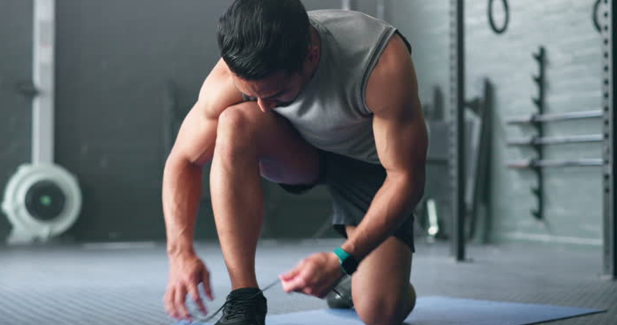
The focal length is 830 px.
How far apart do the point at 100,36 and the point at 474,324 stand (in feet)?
14.6

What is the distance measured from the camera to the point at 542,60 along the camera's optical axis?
17.7 feet

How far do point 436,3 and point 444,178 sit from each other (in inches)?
53.8

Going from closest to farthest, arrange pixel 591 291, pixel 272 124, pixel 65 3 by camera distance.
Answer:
pixel 272 124, pixel 591 291, pixel 65 3

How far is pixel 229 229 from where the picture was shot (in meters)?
1.73

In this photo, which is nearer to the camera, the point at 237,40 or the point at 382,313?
the point at 237,40

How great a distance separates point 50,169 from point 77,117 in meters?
0.51

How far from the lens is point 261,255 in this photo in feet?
15.5

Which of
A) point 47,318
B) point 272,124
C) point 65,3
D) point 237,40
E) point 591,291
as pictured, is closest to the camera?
point 237,40

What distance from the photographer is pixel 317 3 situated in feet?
21.0

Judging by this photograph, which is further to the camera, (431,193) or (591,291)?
(431,193)

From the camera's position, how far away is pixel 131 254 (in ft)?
15.9

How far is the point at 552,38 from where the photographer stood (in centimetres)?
533

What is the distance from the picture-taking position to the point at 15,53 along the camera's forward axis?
5713 mm

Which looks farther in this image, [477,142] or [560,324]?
[477,142]

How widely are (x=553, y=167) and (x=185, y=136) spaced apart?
390 cm

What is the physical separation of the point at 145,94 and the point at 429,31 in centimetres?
222

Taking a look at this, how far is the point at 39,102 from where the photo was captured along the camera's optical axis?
5693 mm

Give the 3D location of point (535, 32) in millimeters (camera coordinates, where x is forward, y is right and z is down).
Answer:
(5482, 1506, -862)

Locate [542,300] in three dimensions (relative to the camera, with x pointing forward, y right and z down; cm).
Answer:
(269, 76, 45)

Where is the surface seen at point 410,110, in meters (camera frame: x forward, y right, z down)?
(1.60, 0.20, -0.10)

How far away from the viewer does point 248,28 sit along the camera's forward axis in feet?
4.78

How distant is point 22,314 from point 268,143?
38.5 inches
